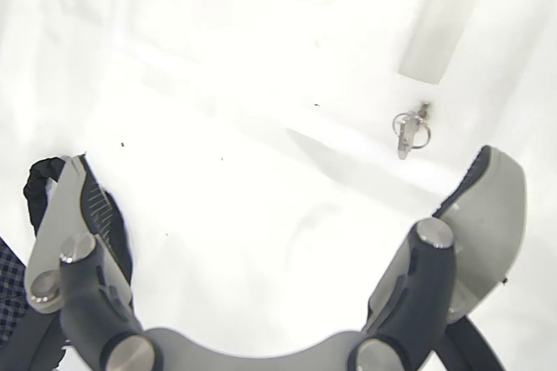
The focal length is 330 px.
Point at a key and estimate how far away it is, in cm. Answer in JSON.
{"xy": [410, 128], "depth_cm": 17.5}
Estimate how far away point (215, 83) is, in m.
0.285
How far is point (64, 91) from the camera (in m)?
0.399
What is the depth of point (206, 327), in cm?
32.9
